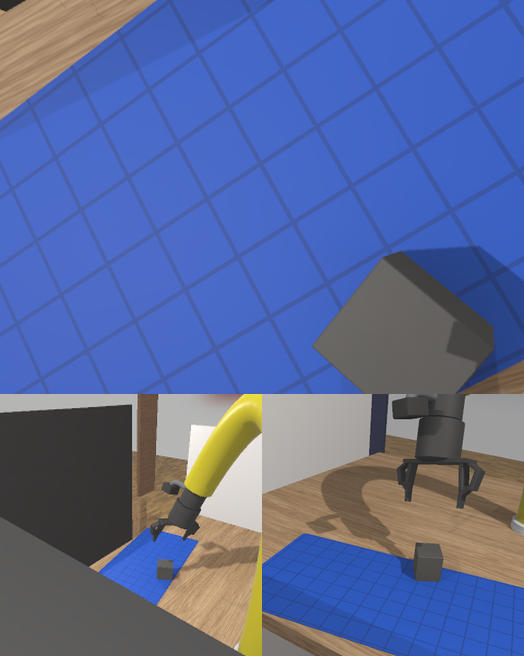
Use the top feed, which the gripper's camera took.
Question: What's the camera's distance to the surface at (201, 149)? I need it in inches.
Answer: 10.7

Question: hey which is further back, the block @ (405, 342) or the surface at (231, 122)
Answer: surface at (231, 122)

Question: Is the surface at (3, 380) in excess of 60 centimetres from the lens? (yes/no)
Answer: No

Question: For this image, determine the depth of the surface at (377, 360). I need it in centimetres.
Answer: 19.5

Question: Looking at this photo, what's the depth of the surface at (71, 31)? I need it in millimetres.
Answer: 300

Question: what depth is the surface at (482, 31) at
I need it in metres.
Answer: 0.229

